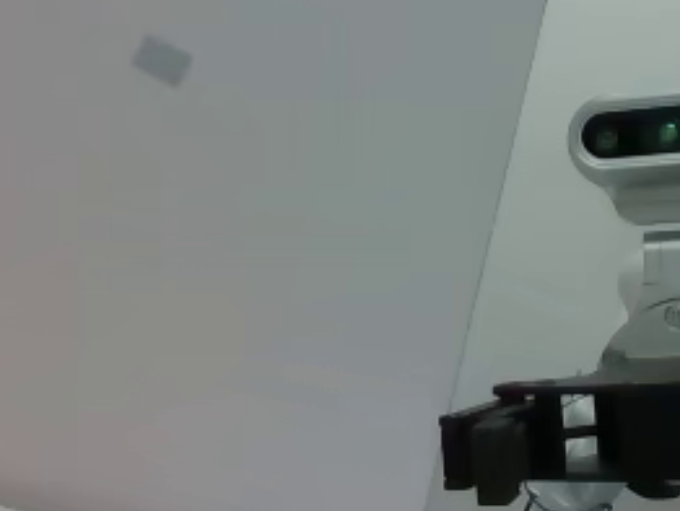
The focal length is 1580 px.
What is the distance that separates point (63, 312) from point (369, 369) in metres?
0.18

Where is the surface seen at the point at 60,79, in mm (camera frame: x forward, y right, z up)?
(905, -159, 101)

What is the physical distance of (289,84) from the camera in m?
0.89

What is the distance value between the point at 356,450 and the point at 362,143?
0.17 m

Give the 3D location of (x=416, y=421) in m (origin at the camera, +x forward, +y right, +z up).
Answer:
(0.899, 0.043, -0.094)

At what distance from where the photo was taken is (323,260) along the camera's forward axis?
897 mm

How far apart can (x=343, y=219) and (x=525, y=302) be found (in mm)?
1837

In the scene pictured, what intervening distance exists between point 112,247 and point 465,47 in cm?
23.2

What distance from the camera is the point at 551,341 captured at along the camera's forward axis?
2.70 metres

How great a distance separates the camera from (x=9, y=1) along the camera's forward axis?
2.967ft

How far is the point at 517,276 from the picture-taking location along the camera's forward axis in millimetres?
2699

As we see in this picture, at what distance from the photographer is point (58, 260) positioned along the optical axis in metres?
0.92

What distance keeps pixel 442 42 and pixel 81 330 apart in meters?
0.26

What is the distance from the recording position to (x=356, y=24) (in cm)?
88.3

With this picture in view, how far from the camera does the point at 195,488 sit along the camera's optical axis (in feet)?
3.01

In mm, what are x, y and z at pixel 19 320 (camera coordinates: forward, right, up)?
(921, -184, -37)

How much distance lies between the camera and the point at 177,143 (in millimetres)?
901

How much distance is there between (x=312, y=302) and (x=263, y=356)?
4.2 centimetres
